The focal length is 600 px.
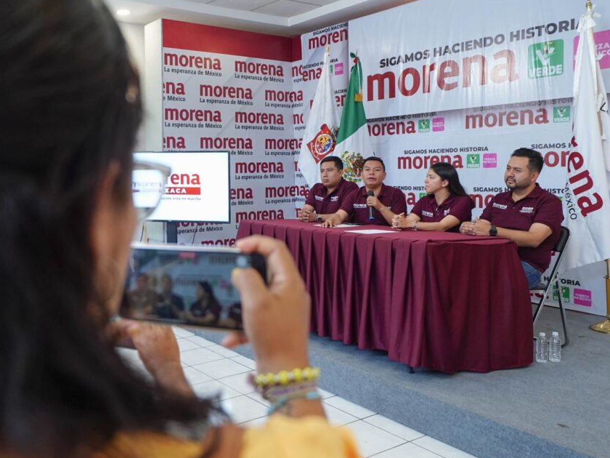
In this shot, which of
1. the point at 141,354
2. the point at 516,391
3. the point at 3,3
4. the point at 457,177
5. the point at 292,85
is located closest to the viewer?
the point at 3,3

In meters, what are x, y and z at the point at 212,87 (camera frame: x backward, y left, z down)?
(-6.17, 0.95, -1.45)

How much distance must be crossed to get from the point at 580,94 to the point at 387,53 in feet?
6.87

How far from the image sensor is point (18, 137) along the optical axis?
1.12 feet

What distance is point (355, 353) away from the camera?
3351 mm

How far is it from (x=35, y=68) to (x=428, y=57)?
5.13 metres

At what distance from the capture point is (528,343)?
303cm

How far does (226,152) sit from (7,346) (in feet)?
15.6

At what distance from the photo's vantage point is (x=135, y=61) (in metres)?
0.45

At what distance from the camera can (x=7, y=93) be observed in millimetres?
340

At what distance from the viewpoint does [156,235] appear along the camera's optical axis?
6048 millimetres

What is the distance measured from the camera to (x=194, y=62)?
19.9ft

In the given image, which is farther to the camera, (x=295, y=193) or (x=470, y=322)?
(x=295, y=193)

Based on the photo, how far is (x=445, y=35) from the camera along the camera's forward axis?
5.00m

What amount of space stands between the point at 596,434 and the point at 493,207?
1.93 meters

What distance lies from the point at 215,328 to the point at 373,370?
98.0 inches

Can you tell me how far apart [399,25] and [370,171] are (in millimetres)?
1587

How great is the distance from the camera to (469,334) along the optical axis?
296 centimetres

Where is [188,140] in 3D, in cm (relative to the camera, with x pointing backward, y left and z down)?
(-606, 118, -89)

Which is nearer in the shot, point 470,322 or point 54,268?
point 54,268

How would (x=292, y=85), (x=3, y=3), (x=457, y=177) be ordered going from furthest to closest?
(x=292, y=85) > (x=457, y=177) > (x=3, y=3)

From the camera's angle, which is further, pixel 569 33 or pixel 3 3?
pixel 569 33

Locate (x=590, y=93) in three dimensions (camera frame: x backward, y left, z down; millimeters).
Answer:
(-3808, -1788, -850)
